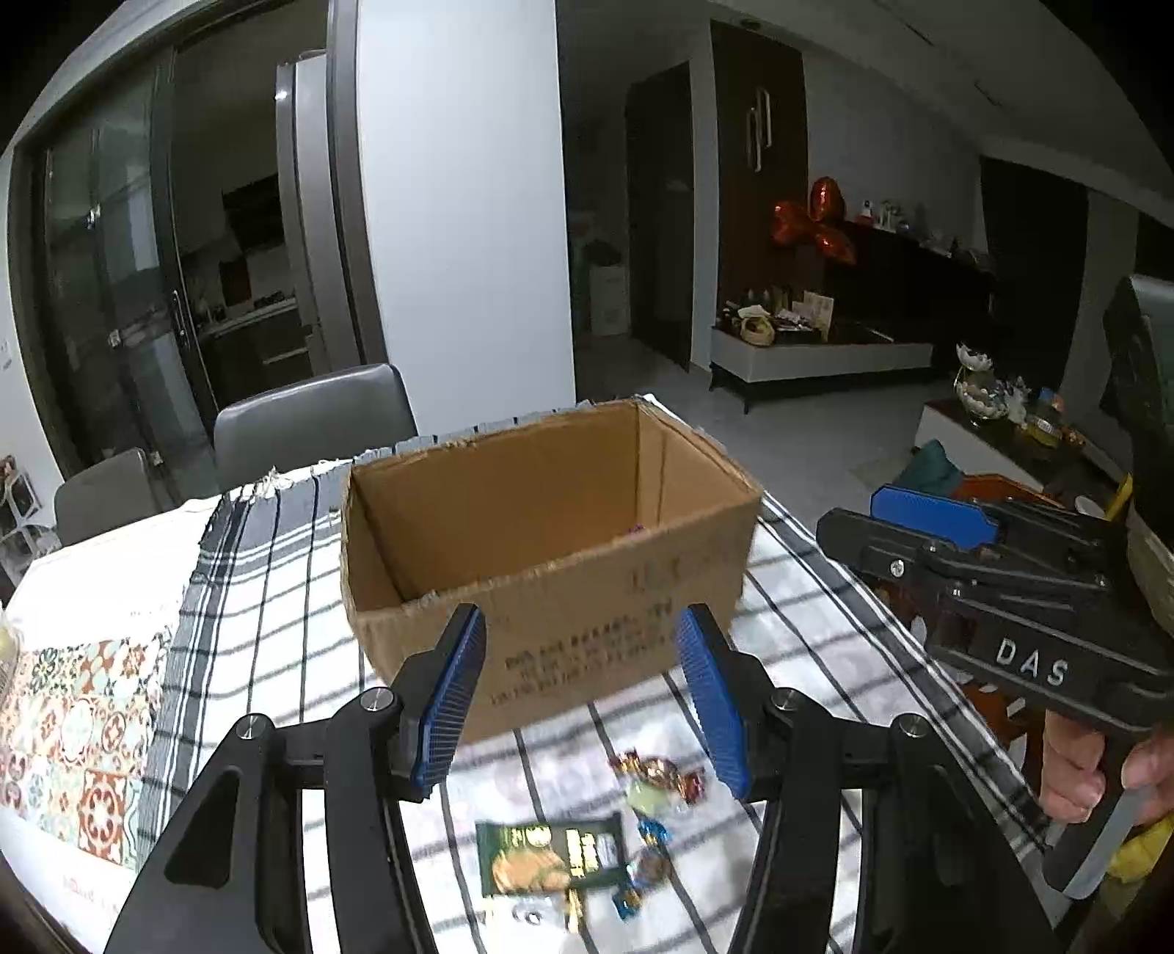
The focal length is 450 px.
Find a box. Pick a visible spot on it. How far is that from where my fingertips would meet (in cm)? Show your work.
Where the fingertips would meet: at (581, 617), depth ≈ 13.1 cm
Box: at (544, 543), depth ≈ 38.8 cm
Forward = object depth - fingertip depth = 38.8 - 13.1 = 25.7 cm
Right of the fingertips ≈ -3.2 cm
Down from the fingertips ≈ 0.3 cm
Straight-line distance = √(forward² + right² + down²) = √(25.7² + (-3.2)² + 0.3²) = 25.9 cm
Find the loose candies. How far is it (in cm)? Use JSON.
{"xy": [654, 778], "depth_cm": 24.0}
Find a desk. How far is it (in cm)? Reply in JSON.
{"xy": [243, 588], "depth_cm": 39.6}
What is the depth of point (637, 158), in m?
2.580
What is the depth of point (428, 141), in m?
0.919
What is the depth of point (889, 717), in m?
0.258
